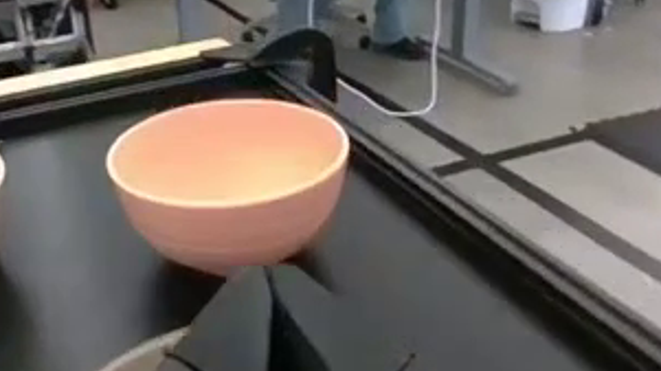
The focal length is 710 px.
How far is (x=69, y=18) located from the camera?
2.14 m

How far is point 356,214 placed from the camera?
20.24 inches

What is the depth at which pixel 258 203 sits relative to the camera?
386mm

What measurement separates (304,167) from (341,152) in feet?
0.20

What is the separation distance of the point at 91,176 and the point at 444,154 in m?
2.01

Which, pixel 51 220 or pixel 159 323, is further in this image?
pixel 51 220

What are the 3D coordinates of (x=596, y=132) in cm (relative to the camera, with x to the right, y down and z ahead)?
(87.5, -18.1, 261.5)

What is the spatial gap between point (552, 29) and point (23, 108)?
318.5 centimetres

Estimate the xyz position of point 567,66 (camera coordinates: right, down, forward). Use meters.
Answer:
(0.945, -0.488, 3.139)

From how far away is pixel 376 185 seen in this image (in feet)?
1.80

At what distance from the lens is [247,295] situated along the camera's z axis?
0.09 m

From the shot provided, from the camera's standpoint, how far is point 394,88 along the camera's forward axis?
2.99m

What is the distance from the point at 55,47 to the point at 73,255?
1.90m

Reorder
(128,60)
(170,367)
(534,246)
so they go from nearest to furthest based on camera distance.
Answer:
(170,367) < (534,246) < (128,60)

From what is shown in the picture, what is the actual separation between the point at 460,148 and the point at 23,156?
2.06 meters

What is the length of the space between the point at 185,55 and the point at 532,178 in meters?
1.72

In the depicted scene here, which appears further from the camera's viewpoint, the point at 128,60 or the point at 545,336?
the point at 128,60

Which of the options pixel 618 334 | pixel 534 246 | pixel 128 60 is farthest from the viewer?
pixel 128 60

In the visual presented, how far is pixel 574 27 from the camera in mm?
3483

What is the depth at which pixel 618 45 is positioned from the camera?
10.969 ft

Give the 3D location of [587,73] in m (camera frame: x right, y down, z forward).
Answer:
(0.995, -0.448, 3.062)

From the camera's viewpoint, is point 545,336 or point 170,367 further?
point 545,336

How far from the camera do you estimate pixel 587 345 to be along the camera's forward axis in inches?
15.76
